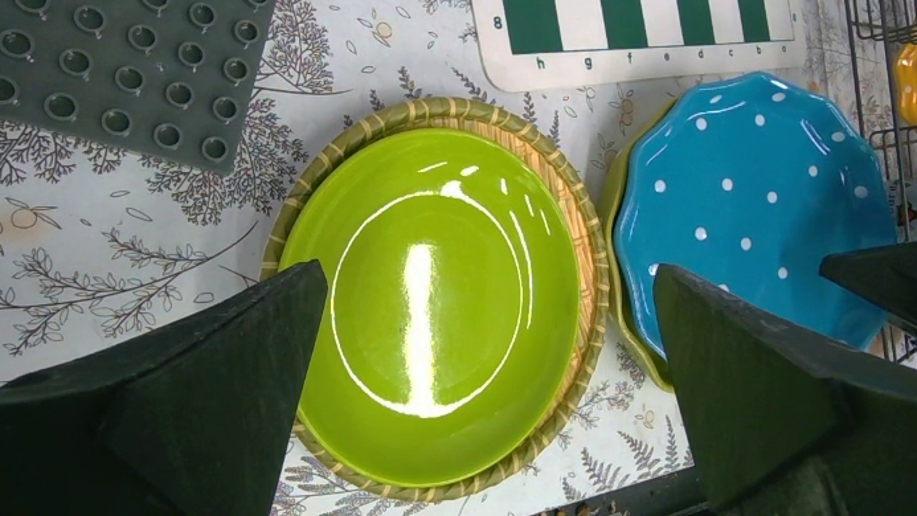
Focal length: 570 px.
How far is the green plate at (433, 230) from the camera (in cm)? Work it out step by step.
True size ~ 14.9 cm
Opposite edges: (410, 132), (456, 480)
Size in pixels = sqrt((456 - 410)**2 + (480 - 132)**2) = 351 px
Depth = focal length * true size / size in pixels = 570 * 14.9 / 351 = 24.2 cm
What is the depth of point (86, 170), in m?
0.199
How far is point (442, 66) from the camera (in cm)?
28.2
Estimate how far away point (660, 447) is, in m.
0.356
